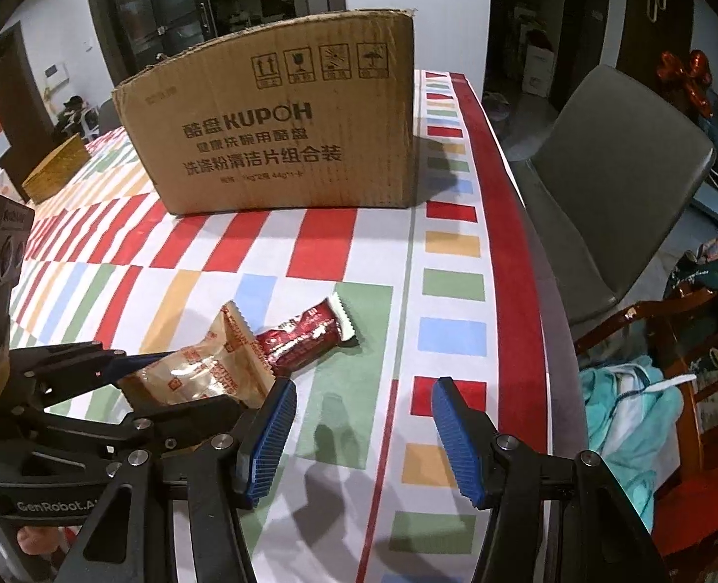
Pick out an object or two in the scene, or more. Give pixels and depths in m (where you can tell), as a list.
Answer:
- grey chair (619, 184)
- large KUPOH cardboard box (280, 135): 0.182 m
- red bar (305, 339): 0.157 m
- small gold box (57, 167)
- gold packet (202, 371): 0.125 m

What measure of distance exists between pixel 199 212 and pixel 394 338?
0.21m

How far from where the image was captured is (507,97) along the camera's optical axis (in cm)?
221.4

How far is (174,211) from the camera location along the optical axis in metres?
0.25

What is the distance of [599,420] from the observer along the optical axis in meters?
0.27

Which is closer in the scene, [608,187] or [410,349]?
[410,349]

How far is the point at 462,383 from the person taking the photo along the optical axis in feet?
0.50

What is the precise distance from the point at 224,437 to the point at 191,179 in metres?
0.22

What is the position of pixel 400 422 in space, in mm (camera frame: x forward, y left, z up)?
(144, -21, -67)

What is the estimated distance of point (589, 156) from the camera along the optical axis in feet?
1.45

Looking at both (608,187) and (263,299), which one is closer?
(263,299)

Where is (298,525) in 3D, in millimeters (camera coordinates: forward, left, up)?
(115, 31, -116)

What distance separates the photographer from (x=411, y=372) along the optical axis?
6.26 inches

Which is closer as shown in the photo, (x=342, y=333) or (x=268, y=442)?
(x=268, y=442)

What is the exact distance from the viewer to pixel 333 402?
15.3 centimetres

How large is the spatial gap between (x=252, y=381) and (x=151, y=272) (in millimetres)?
169

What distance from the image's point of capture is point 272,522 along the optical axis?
4.55 inches

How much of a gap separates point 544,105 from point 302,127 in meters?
3.30
